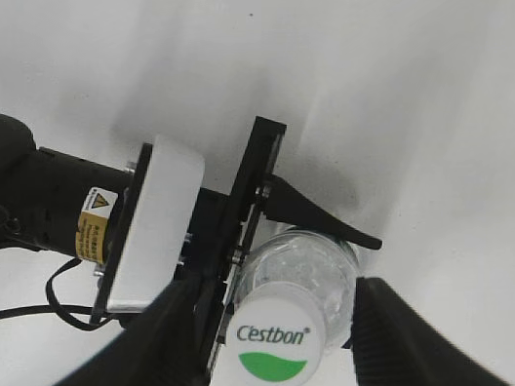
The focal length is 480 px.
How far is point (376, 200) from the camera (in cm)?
29.4
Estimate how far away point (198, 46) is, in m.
0.303
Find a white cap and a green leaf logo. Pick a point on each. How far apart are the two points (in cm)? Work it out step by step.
White cap: pixel (275, 329), depth: about 14.6 cm
Green leaf logo: pixel (269, 367), depth: about 14.7 cm
Offset in the image plane: about 1.2 cm
Depth offset = 14.7 - 14.6 = 0.1 cm
Distance = sqrt(offset in the image plane^2 + depth offset^2) = sqrt(1.2^2 + 0.1^2) = 1.2 cm
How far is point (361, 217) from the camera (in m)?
0.297
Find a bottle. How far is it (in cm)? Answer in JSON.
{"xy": [295, 289], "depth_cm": 15.0}
